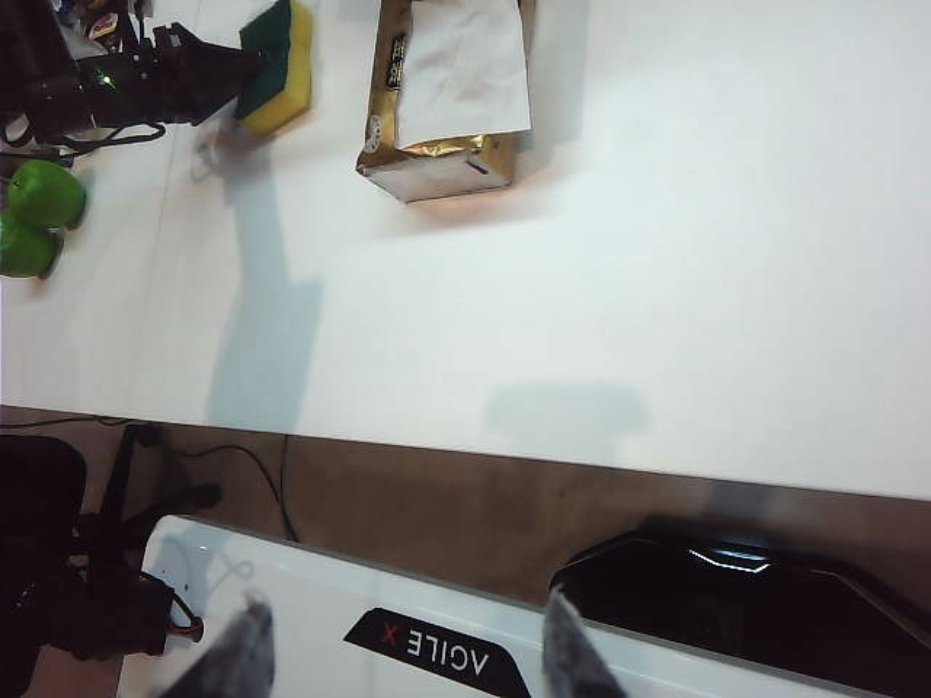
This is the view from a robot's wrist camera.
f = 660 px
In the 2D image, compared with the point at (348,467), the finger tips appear lower.
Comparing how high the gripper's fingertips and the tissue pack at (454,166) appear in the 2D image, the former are lower.
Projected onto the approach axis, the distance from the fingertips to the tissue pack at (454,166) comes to 355 millimetres.
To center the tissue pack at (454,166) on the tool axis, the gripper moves 11 millimetres left and 40 millimetres down.
